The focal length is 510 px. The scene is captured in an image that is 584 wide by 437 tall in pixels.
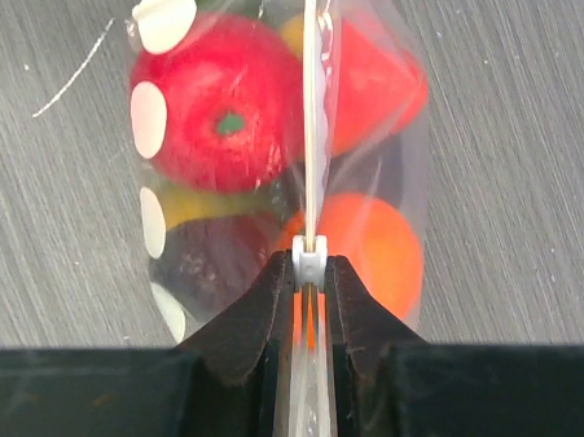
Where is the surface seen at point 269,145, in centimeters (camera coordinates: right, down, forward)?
(-0.8, -2.7, 18.8)

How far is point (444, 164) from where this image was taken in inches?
14.36

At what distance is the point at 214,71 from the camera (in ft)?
0.617

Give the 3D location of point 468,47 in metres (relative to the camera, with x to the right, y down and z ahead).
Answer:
(0.132, -0.128, 0.369)

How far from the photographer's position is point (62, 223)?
1.049 feet

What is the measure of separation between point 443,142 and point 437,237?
2.72 inches

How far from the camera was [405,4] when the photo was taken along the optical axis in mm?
361

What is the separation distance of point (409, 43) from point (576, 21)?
0.147m

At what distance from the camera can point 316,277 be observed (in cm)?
13.9

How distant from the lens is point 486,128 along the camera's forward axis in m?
0.371

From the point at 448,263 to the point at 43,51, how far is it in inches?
11.98

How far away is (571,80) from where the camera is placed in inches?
15.13

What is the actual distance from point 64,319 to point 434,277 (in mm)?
247

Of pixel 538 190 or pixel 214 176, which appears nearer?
pixel 214 176

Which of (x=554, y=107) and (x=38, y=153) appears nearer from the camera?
(x=38, y=153)

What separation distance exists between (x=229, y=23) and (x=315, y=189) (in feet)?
0.257

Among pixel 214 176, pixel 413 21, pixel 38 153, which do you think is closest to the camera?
pixel 214 176

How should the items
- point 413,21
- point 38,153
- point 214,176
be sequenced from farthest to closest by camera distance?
point 413,21 → point 38,153 → point 214,176

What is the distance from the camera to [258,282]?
11.9 centimetres

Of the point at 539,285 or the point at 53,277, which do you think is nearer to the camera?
the point at 53,277

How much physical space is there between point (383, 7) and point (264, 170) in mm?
226

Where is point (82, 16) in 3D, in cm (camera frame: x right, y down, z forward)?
(-13.2, -12.8, 32.2)

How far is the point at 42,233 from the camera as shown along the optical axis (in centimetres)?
31.8
